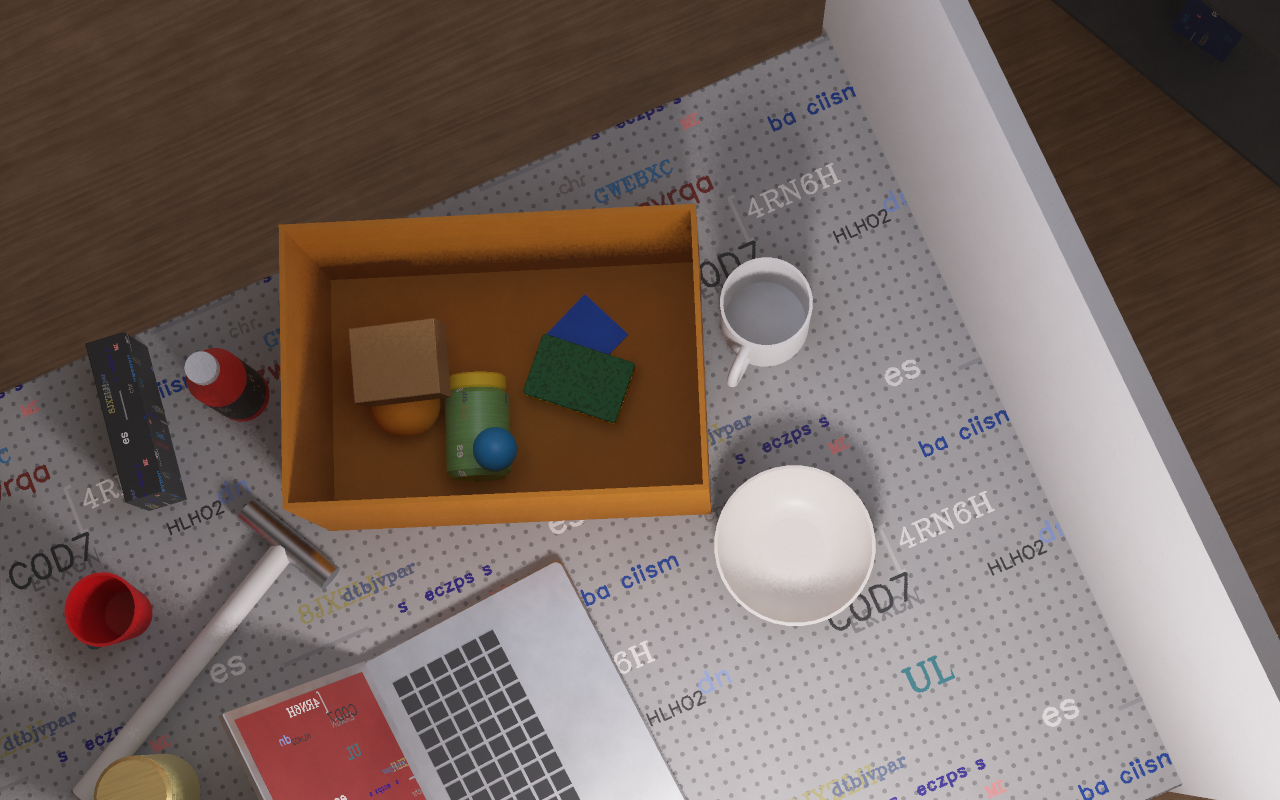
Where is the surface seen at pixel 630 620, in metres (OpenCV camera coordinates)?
(-0.009, 0.217, 2.007)

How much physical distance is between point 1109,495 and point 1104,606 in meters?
0.26

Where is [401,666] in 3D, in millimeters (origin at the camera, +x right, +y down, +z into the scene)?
(-234, 261, 1998)

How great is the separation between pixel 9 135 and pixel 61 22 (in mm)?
173

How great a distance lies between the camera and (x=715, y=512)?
2.02 meters

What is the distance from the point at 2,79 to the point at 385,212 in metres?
0.57

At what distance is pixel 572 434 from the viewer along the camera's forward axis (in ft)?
6.68

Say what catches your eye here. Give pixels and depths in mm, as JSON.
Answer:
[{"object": "bottle", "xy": [226, 384], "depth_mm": 1927}, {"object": "hammer", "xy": [216, 631], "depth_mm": 1998}]

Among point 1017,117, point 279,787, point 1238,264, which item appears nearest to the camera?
point 1017,117

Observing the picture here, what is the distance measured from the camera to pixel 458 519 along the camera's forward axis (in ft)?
6.47

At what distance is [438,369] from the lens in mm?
1934

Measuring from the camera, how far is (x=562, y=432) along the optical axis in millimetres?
2036

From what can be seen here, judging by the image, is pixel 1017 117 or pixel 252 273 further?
pixel 252 273

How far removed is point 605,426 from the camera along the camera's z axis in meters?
2.04

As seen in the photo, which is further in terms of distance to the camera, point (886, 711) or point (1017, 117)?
point (886, 711)

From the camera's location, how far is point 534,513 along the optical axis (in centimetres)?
194.5

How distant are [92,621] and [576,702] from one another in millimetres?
480

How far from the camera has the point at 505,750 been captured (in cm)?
198.0
